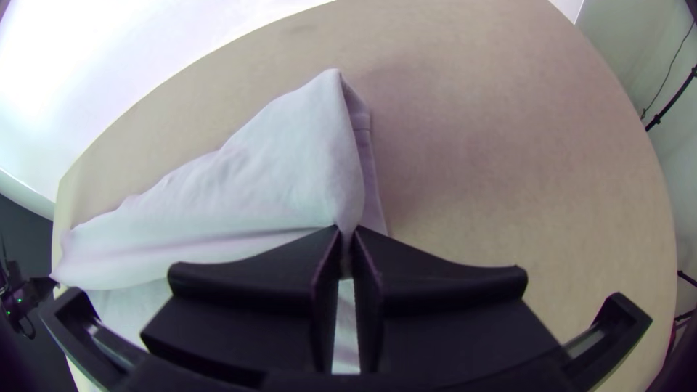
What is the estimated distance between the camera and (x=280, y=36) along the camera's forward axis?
0.231 meters

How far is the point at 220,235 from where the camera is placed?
137mm

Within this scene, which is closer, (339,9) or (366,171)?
(366,171)

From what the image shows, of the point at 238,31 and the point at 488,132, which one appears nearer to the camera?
the point at 488,132

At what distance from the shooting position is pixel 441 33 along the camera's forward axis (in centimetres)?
18.5

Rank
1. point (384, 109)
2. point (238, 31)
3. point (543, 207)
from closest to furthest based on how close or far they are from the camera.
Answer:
point (543, 207) < point (384, 109) < point (238, 31)

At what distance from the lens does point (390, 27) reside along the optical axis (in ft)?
0.655

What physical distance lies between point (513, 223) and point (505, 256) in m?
0.020

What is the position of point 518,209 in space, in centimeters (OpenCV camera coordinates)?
(10.1, 2.6, 12.1)

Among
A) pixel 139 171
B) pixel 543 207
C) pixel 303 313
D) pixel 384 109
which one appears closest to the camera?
pixel 303 313

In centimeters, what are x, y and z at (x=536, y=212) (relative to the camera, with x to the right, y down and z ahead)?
(11.4, 2.8, 11.7)

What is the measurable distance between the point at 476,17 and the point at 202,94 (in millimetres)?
290

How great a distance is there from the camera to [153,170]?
20.6 centimetres

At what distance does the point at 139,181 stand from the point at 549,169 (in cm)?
37.7

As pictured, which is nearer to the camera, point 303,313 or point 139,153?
point 303,313

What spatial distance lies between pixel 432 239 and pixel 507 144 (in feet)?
0.258

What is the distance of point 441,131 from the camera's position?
0.151 meters

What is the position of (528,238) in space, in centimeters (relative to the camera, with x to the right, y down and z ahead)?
(10.6, 4.3, 11.3)

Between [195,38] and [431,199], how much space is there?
0.341m

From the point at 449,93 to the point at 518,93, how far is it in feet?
0.185

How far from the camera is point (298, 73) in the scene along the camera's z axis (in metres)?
0.200

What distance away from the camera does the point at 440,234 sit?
0.128m

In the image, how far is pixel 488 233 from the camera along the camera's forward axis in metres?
0.121
